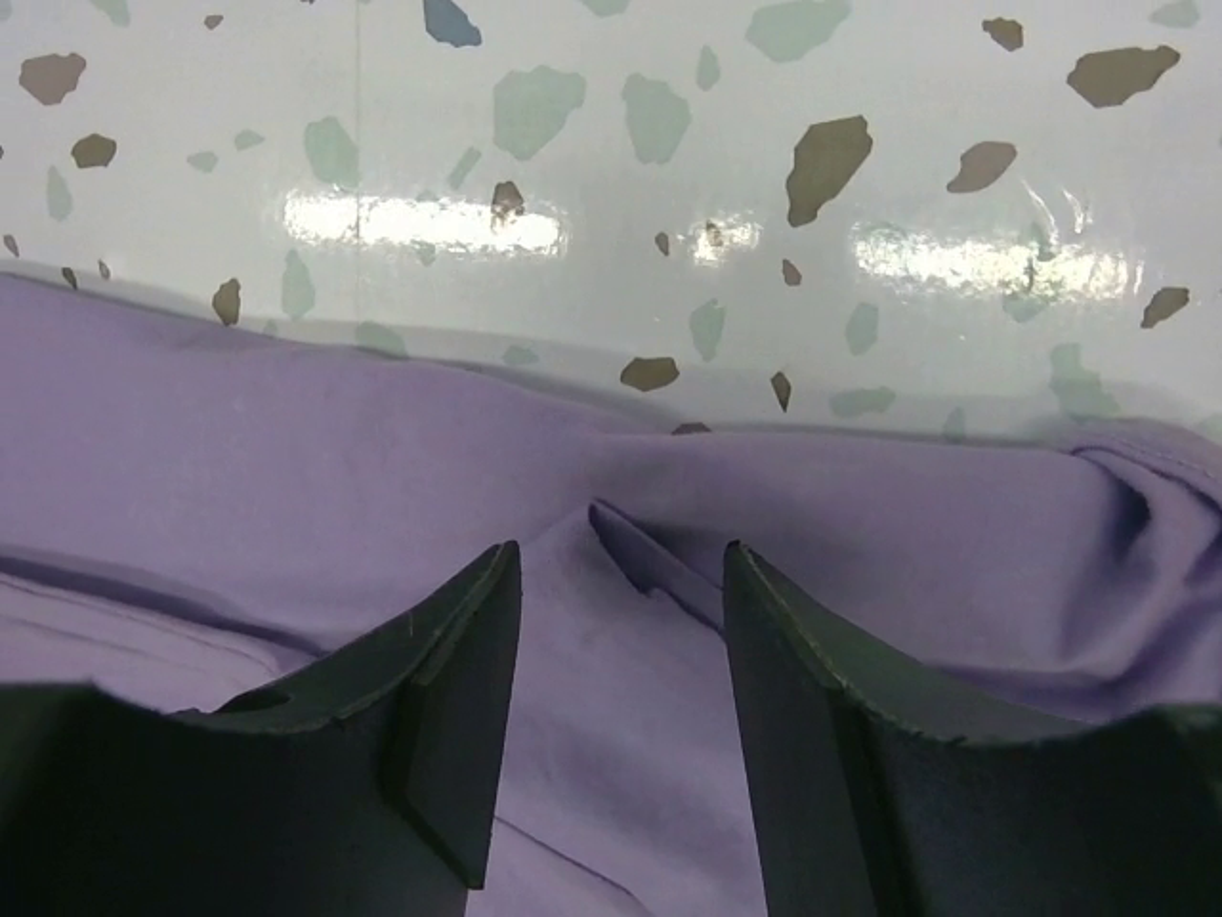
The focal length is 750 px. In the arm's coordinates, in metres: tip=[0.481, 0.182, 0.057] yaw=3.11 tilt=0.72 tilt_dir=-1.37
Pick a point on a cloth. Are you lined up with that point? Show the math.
Cloth: at (226, 497)
Going straight down, the gripper lands at: (639, 532)
Offset right in the picture ≈ -0.124 m
Offset up in the picture ≈ -0.002 m
Picture right, in the arm's axes = (cos(yaw), sin(yaw)) = (cos(3.11), sin(3.11)) = (-1.000, 0.032)
Picture up, in the arm's axes = (-sin(yaw), cos(yaw)) = (-0.032, -1.000)
Move = offset right × picture right + offset up × picture up = -0.124 × (-1.000, 0.032) + (-0.002) × (-0.032, -1.000) = (0.124, -0.002) m
Target = tip + move = (0.481, 0.182) + (0.124, -0.002) = (0.605, 0.180) m
Distance to move = √(0.124² + (-0.002)²) = 0.124 m
Lined up (within 0.02 m)? 0.124 ≥ 0.02, so no
